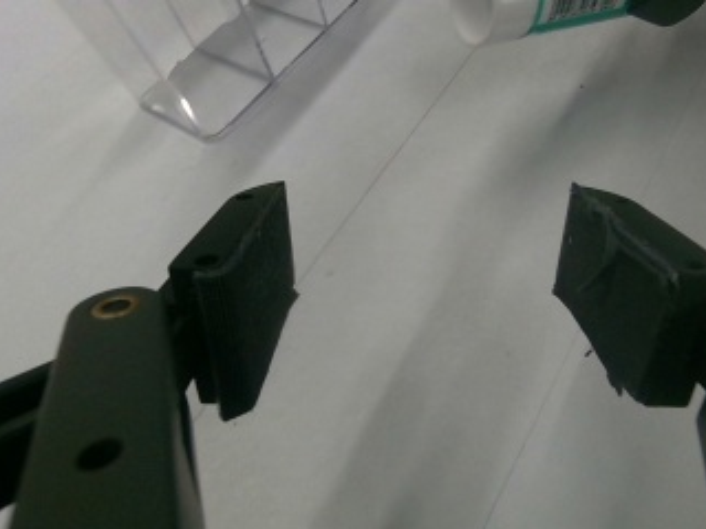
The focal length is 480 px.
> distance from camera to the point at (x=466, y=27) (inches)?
5.8 inches
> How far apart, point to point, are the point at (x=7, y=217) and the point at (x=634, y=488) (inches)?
10.6 inches
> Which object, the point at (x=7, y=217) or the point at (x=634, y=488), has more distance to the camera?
the point at (x=7, y=217)
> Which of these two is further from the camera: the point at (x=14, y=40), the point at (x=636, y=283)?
the point at (x=14, y=40)
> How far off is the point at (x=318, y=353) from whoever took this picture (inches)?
6.4 inches
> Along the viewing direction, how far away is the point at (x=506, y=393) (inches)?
5.6 inches
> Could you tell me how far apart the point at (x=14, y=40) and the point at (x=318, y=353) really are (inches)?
11.2 inches
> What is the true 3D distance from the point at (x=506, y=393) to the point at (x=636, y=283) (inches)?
2.9 inches
